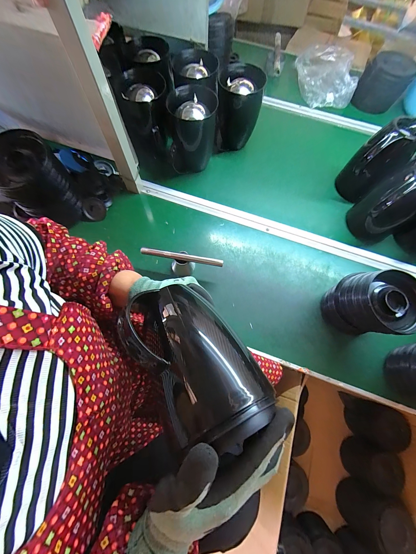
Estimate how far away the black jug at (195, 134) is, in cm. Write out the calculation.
Opposite edges: (192, 84), (192, 173)
Actual span ≈ 25.1 cm
Span in the image = 173 - 84 = 89 px
Focal length ≈ 210 px
Depth = focal length × actual span / span in the image = 210 × 25.1 / 89 = 59.2 cm
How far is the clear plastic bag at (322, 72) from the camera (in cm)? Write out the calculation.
Opposite edges: (326, 44), (326, 107)
Actual span ≈ 24.4 cm
Span in the image = 107 - 44 = 63 px
Depth = focal length × actual span / span in the image = 210 × 24.4 / 63 = 81.3 cm
